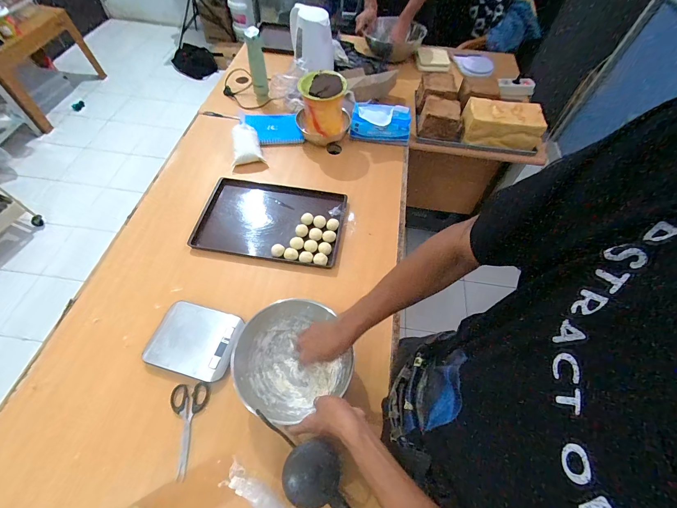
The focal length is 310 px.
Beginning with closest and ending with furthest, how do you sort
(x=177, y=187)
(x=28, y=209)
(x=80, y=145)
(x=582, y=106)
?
(x=177, y=187) < (x=582, y=106) < (x=28, y=209) < (x=80, y=145)

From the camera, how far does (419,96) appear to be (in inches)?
42.40

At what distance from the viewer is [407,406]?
0.428 metres

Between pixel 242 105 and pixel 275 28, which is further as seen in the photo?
pixel 275 28

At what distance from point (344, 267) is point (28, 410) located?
670 mm

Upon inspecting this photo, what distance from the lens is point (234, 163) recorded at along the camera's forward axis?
90.5cm

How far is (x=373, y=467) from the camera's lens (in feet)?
1.310

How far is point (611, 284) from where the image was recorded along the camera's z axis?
209 millimetres

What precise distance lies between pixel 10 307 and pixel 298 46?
1652mm

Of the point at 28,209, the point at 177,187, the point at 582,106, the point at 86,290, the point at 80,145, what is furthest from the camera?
the point at 80,145

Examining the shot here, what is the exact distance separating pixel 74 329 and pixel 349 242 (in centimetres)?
62.9

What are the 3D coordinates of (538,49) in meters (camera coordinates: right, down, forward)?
(0.784, -0.800, 1.205)

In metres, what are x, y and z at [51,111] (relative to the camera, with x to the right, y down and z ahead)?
(-1.792, -0.886, 1.918)

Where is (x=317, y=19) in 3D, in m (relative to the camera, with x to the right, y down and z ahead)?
(-0.065, -0.738, 0.968)

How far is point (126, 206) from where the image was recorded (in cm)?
168.1

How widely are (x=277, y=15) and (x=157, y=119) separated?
3.962 feet

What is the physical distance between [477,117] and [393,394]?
2.861ft

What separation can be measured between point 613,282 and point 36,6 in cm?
282.8

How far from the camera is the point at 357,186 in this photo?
0.916m

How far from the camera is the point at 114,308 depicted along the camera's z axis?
68.5 centimetres

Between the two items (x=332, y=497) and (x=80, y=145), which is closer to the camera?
(x=332, y=497)

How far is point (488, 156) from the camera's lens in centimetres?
101.3

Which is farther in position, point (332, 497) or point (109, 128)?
point (109, 128)
